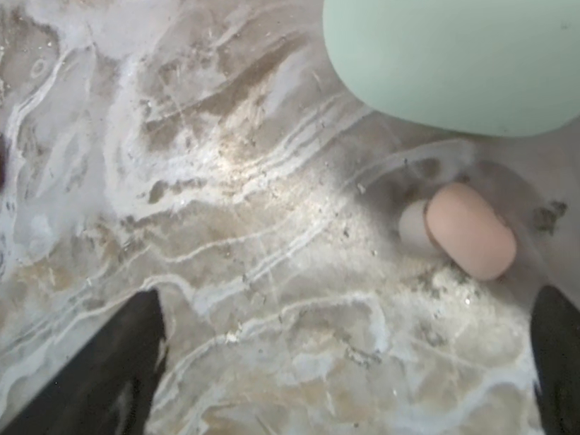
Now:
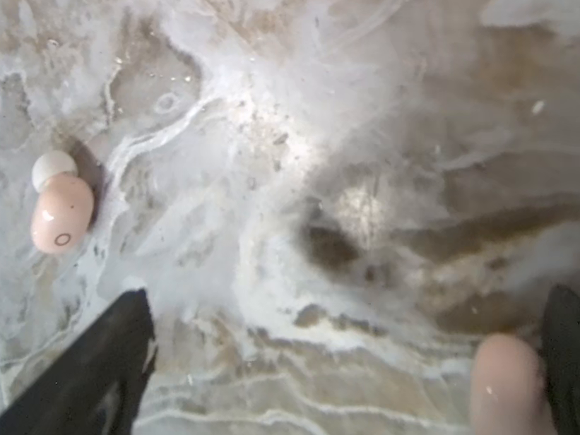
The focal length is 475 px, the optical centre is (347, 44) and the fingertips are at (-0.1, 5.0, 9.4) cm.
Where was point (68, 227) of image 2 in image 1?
out of view
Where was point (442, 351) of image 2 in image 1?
[241, 179]
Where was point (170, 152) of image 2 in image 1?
[47, 105]
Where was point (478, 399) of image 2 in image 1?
[269, 204]
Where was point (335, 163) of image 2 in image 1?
[153, 69]
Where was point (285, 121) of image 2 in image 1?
[117, 50]
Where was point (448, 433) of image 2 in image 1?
[257, 239]
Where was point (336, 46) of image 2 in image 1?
out of view
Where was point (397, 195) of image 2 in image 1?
[193, 76]
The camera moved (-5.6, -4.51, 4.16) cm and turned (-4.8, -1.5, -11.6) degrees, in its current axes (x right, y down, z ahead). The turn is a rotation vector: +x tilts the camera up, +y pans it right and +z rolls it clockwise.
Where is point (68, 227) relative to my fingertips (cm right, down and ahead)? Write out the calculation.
Match in image 1: out of view, so can't triangulate
Estimated depth ~ 14.0 cm
Right of the camera ~ -8.3 cm
Down from the camera ~ 5.1 cm
From the fingertips = (right, down, depth) - fingertips = (-8.3, 5.1, 14.0) - (-0.1, 5.0, 9.4) = (-8.2, 0.1, 4.6) cm
Would the fingertips close on that exact spot? no
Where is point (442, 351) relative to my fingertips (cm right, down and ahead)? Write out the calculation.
Match in image 1: (241, 179)
Lens distortion: small
Without the rotation = (241, 179) rotated by (4.8, 1.5, 11.6) degrees = (235, 114)
Disparity in y = 114 - 351 = -237 px
Pixels from centre = 114 - 44 = 70 px
Depth = (focal length * move down - pixels from centre * move ahead) / disparity = (475 * (-4.51) - 70 * 4.16) / (-237) = (-2142.25 - 291.2) / (-237) = -2433.45 / (-237) = 10.3 cm
Right of the camera ~ 2.1 cm
Down from the camera ~ 6.3 cm
From the fingertips = (right, down, depth) - fingertips = (2.1, 6.3, 10.3) - (-0.1, 5.0, 9.4) = (2.2, 1.3, 0.9) cm
Would the fingertips close on that exact spot? maybe
